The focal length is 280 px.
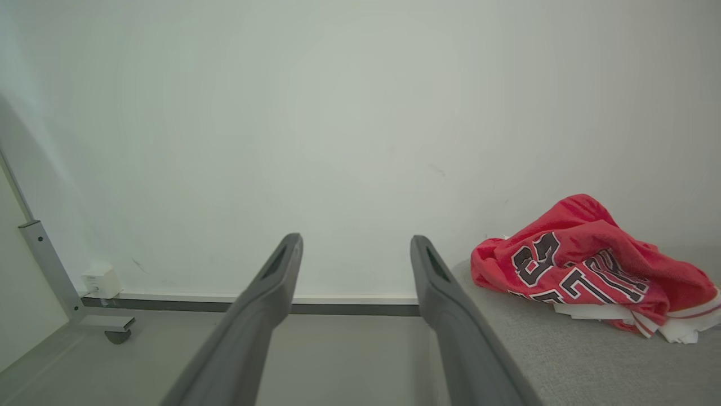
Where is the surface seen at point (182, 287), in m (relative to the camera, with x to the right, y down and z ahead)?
(-0.560, 0.195, 0.863)

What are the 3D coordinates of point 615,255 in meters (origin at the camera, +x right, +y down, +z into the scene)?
(0.263, 0.030, 0.273)

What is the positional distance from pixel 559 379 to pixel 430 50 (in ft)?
1.899

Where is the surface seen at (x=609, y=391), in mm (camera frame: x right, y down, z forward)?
(213, 141, 222)

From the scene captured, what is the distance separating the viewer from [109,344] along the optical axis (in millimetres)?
780

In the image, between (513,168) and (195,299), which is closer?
(513,168)

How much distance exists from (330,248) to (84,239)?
2.577ft

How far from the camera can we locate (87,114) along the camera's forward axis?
2.208 ft

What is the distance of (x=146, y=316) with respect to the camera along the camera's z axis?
2.907 ft

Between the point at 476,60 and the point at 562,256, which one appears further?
the point at 476,60

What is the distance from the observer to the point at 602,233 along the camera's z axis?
25.9 centimetres

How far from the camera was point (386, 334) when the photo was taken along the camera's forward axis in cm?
75.9

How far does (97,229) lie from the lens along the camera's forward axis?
811 millimetres

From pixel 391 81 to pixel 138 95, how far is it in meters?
0.603

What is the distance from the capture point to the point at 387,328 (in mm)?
781

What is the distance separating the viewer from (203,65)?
1.976 feet

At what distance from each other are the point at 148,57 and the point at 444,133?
0.692 metres

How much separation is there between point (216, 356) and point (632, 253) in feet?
1.096

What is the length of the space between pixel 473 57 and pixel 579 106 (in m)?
0.245

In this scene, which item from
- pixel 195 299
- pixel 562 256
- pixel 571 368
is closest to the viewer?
pixel 571 368

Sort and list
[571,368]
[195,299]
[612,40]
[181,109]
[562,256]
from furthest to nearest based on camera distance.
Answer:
[195,299], [181,109], [612,40], [562,256], [571,368]

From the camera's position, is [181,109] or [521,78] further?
[181,109]

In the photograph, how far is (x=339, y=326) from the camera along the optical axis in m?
0.799
